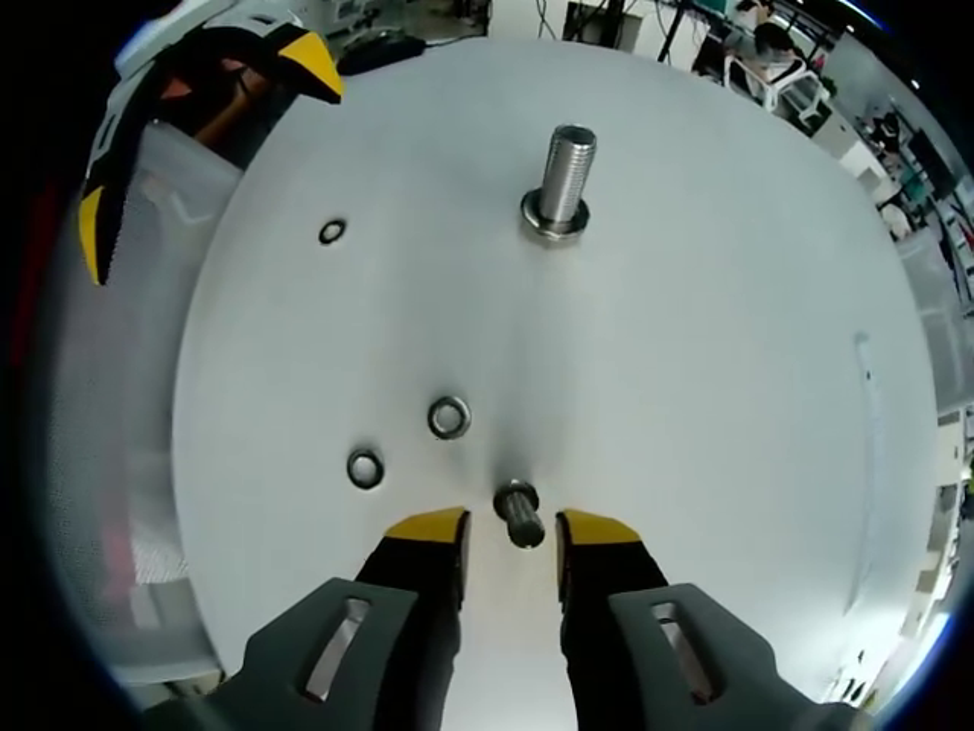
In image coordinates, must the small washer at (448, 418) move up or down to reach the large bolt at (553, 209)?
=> up
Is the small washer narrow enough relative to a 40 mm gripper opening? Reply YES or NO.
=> YES
